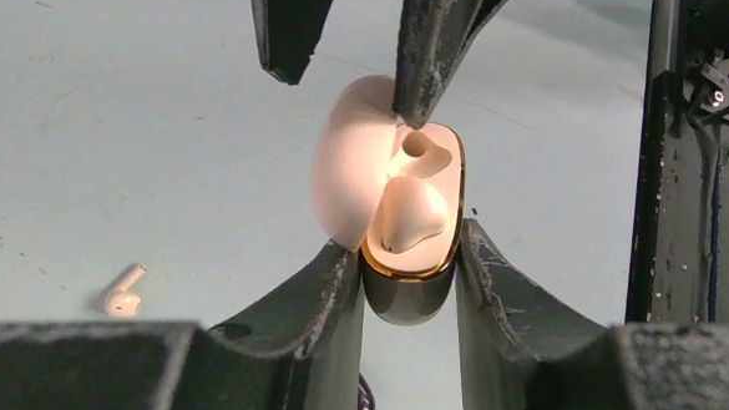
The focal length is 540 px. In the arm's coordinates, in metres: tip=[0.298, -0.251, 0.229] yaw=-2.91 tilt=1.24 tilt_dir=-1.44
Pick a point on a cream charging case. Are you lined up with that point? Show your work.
Cream charging case: at (389, 197)
Spot straight below the gripper: (415, 232)
Error right in the picture ≈ -0.014 m
Error up in the picture ≈ 0.000 m
Picture right, in the arm's axes = (cos(yaw), sin(yaw)) = (cos(-2.91), sin(-2.91)) = (-0.973, -0.230)
Picture up, in the arm's axes = (-sin(yaw), cos(yaw)) = (0.230, -0.973)
Move = error right × picture right + error up × picture up = -0.014 × (-0.973, -0.230) + 0.000 × (0.230, -0.973) = (0.014, 0.003) m
Target = tip + move = (0.298, -0.251) + (0.014, 0.003) = (0.312, -0.248) m
Length of the move = √(0.014² + 0.003²) = 0.014 m
Lined up (within 0.02 m)? 0.014 < 0.02, so yes
